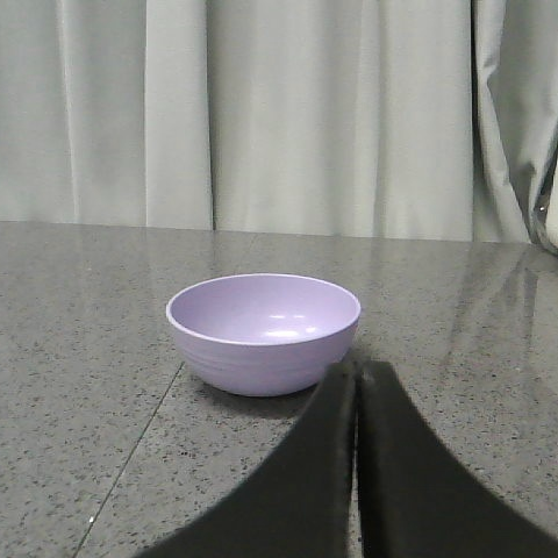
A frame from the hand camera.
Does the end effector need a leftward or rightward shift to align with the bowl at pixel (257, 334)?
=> left
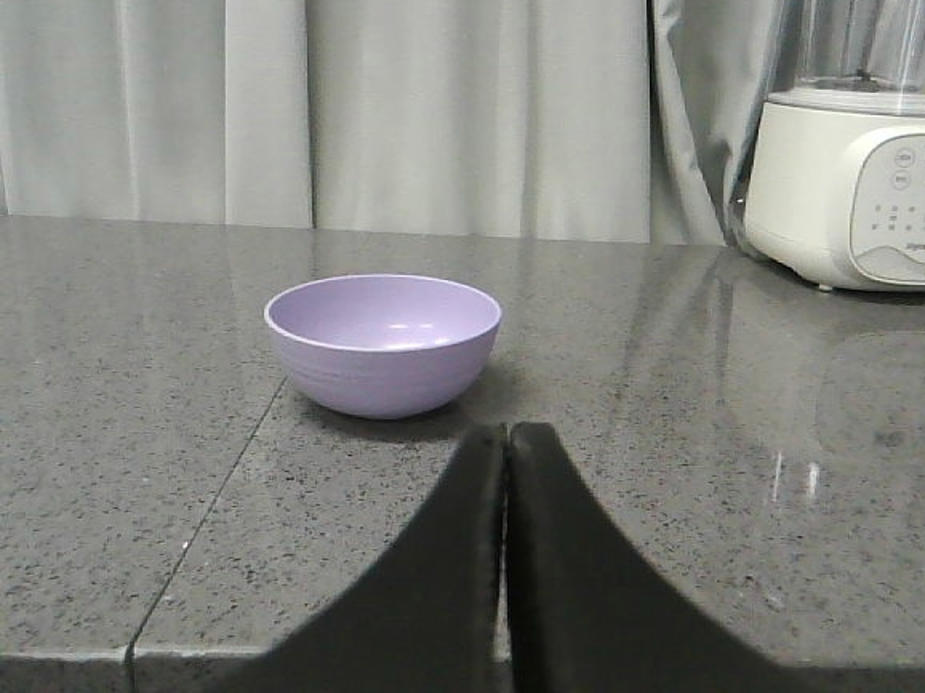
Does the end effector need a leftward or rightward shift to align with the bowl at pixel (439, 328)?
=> left
